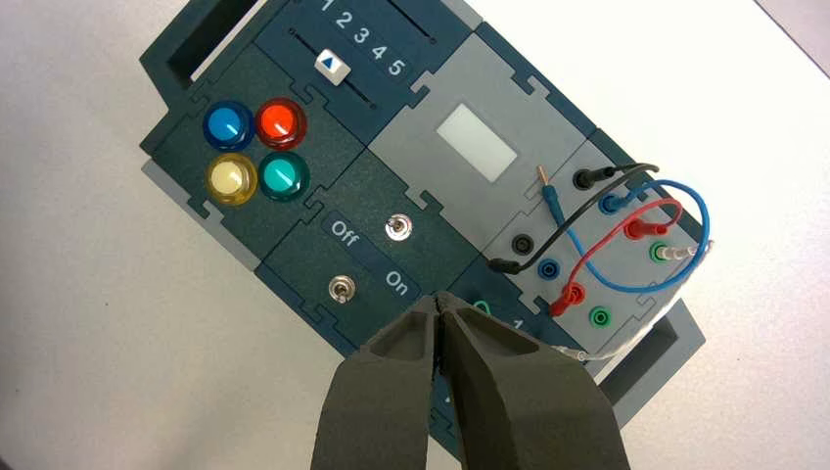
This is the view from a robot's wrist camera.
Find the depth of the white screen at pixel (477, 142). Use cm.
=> About 26 cm.
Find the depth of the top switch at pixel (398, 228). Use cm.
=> About 26 cm.
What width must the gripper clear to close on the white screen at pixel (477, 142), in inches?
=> Looks like 1 in.
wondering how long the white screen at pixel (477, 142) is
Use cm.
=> Looks like 5 cm.
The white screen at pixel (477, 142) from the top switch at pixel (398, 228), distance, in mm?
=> My estimate is 73 mm.
